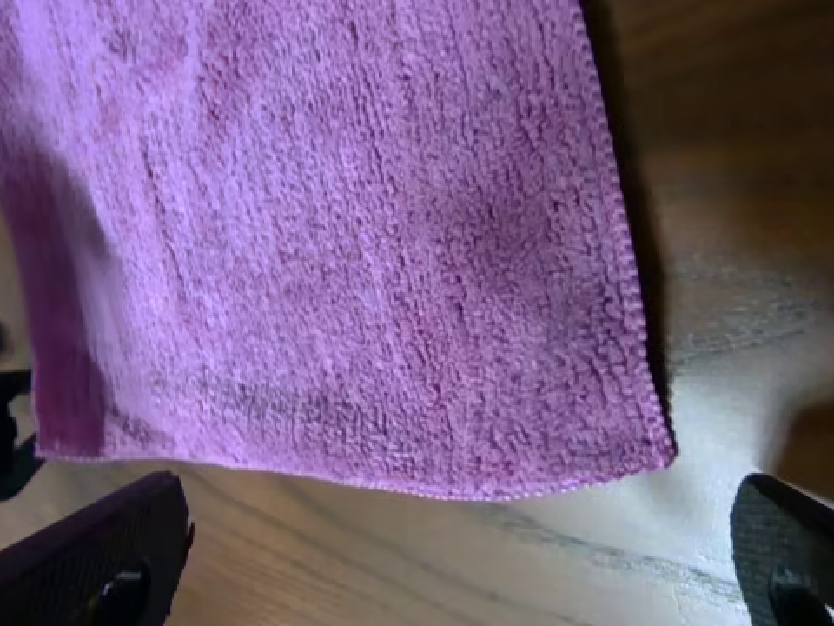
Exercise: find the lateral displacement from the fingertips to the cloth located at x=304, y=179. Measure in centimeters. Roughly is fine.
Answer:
4 left
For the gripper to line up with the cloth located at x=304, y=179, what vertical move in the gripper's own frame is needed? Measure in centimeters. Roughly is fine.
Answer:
4 up
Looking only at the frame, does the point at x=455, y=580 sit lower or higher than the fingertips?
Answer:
lower
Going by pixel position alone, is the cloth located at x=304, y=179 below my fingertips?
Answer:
no
